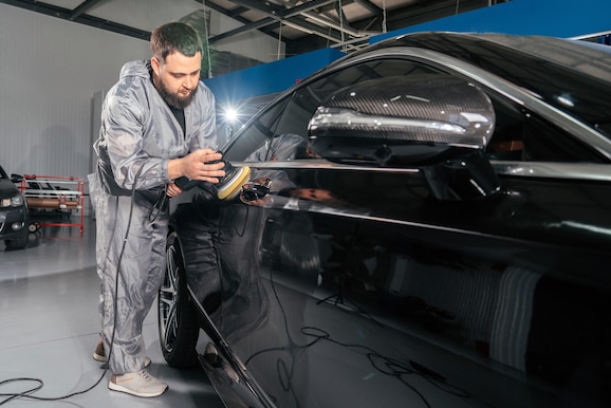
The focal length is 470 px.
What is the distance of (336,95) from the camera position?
711 millimetres

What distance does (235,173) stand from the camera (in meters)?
1.43

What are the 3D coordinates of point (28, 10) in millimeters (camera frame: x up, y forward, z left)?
(4266, 10370, 6101)

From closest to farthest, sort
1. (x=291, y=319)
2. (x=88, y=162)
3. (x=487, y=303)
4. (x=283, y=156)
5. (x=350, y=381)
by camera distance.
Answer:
(x=487, y=303) → (x=350, y=381) → (x=291, y=319) → (x=283, y=156) → (x=88, y=162)

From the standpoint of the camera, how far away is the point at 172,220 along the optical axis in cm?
199

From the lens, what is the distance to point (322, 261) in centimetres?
93

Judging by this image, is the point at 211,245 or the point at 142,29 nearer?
the point at 211,245

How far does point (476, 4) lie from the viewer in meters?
9.63

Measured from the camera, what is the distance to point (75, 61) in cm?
1108

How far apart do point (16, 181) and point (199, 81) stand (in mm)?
6305

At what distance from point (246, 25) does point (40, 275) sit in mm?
7927

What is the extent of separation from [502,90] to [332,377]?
60cm

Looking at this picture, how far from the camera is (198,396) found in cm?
192

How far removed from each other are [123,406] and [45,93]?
1077 centimetres

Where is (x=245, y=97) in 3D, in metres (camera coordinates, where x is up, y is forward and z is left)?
(1.66, 7.33, 0.93)

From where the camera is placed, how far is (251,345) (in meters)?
1.26

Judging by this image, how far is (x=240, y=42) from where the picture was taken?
33.8ft

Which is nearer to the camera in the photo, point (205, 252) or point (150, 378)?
point (205, 252)

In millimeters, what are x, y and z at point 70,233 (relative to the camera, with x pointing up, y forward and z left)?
(-495, 8035, 4010)

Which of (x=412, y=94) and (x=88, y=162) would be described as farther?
(x=88, y=162)

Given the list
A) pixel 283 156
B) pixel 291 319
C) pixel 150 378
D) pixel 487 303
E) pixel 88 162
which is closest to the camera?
pixel 487 303

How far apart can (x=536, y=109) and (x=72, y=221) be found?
1090 centimetres

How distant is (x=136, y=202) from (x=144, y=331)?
1.17 metres
